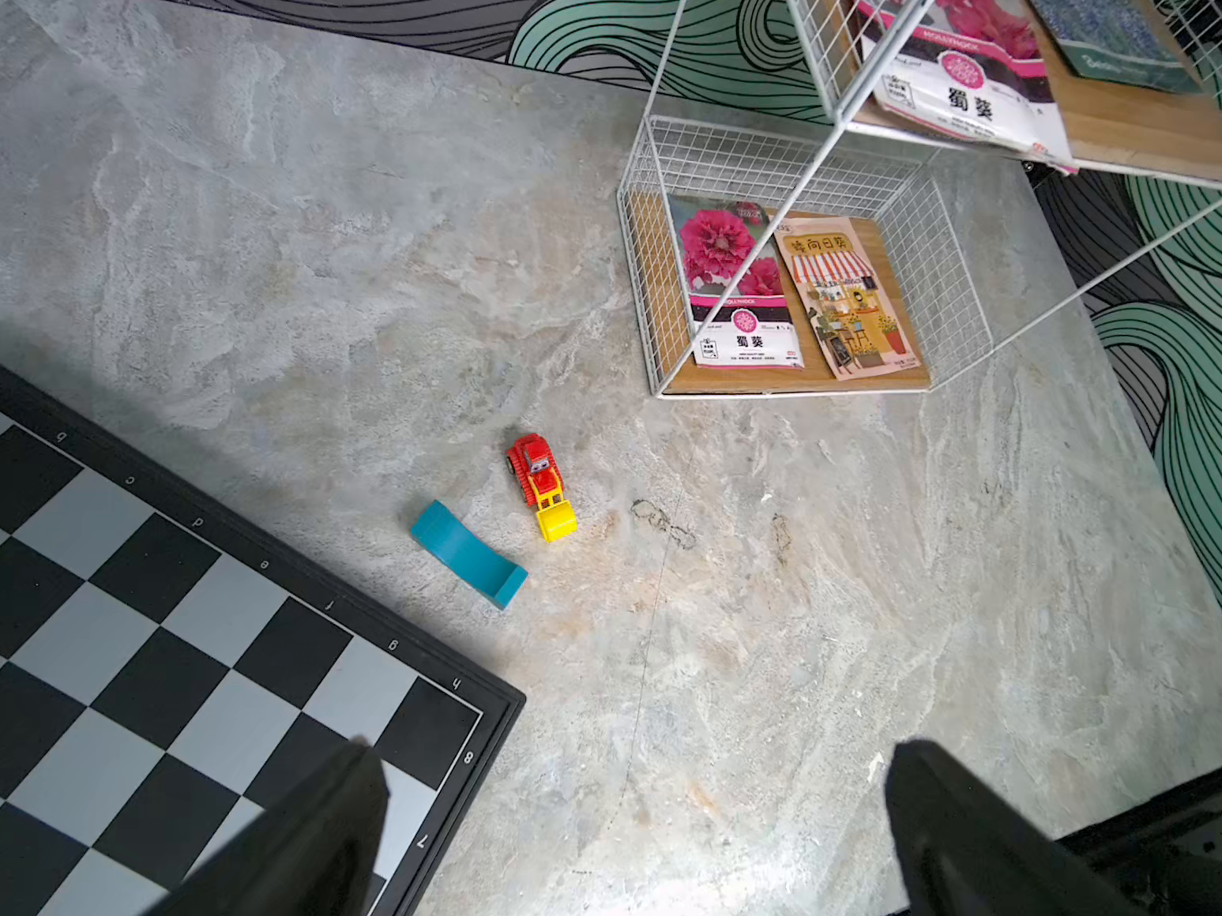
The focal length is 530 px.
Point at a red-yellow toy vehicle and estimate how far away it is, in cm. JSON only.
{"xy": [532, 463], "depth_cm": 36.6}
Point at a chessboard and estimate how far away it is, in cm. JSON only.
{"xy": [133, 666], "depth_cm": 26.0}
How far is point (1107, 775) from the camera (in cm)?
46.8
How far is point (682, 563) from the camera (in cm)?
41.4
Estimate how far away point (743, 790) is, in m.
0.37
